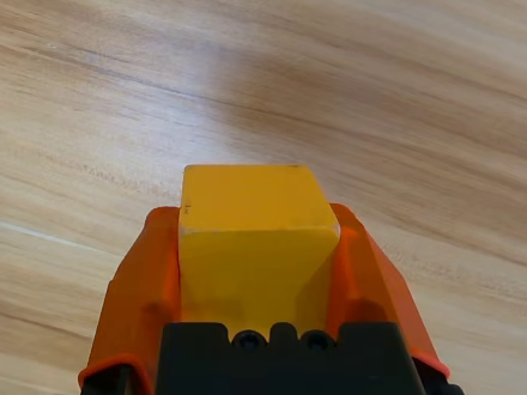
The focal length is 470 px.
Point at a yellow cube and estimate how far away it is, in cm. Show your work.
Position in the image: (258, 225)
Edges: (179, 251), (332, 251)
Size in pixels = 332 − 179 = 153 px
True size ≈ 3.9 cm
Distance = focal length × true size ÷ size in pixels = 470 × 3.9 ÷ 153 = 12.0 cm
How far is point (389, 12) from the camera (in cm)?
20.3
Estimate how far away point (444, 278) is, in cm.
25.1
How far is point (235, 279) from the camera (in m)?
0.123
